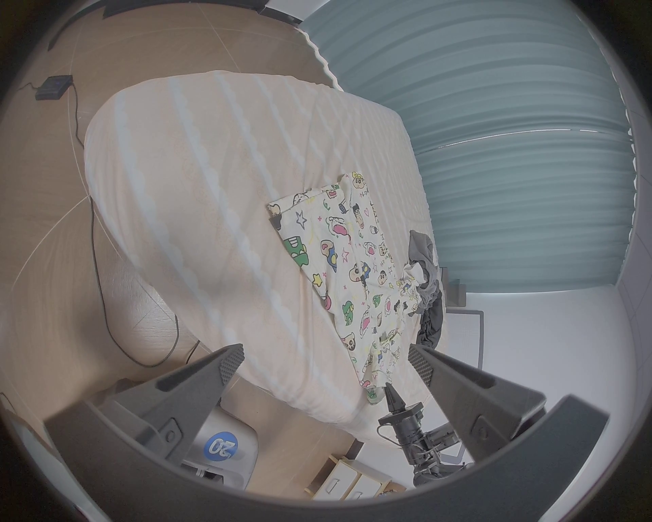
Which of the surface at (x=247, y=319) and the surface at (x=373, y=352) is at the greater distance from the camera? The surface at (x=373, y=352)
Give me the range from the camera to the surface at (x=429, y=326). 83.8 centimeters
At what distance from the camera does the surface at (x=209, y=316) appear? 18.0 centimeters
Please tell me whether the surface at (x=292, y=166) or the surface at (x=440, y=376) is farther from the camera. The surface at (x=292, y=166)
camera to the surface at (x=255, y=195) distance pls 21.4 centimeters
